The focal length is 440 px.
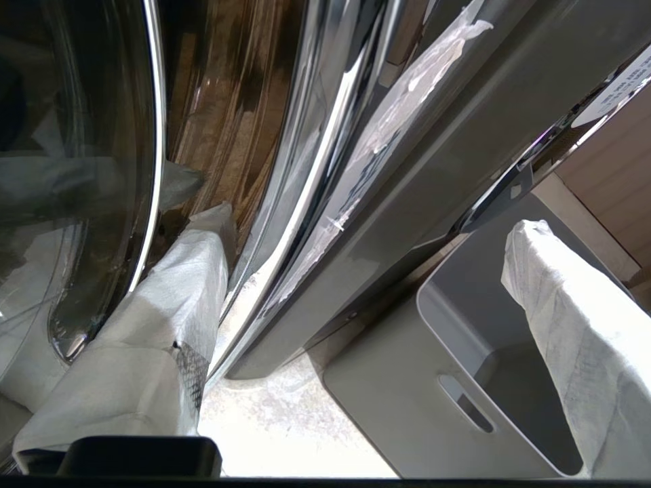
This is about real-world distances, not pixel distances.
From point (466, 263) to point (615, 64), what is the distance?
607mm

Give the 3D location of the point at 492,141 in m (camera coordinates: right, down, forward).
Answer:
(0.097, -0.060, 0.257)

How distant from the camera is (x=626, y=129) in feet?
3.853

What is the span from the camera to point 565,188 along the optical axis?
1.346 meters

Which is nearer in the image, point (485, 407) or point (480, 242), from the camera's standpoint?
point (485, 407)

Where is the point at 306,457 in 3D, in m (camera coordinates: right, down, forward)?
(-0.029, 0.314, 0.646)

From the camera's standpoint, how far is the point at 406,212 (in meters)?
0.306

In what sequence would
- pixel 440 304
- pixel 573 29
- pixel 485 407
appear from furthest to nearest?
1. pixel 440 304
2. pixel 485 407
3. pixel 573 29

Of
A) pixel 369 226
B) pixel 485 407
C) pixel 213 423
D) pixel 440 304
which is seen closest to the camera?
pixel 369 226

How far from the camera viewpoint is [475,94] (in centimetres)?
22.5

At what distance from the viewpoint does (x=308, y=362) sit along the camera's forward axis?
28.60 inches

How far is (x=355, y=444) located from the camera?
2.247 feet

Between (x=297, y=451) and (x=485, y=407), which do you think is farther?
(x=297, y=451)

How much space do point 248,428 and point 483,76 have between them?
0.576 metres

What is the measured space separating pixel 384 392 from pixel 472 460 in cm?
13.0

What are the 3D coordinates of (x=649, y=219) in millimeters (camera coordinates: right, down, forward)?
(902, -69, 1203)

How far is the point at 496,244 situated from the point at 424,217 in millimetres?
480

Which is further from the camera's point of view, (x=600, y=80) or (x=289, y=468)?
(x=289, y=468)

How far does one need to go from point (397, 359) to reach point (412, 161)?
12.59 inches

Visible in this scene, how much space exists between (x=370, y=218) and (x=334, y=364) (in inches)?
16.65

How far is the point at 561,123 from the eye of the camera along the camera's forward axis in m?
0.262

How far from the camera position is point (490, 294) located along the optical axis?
0.810 meters

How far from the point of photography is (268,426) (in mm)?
648
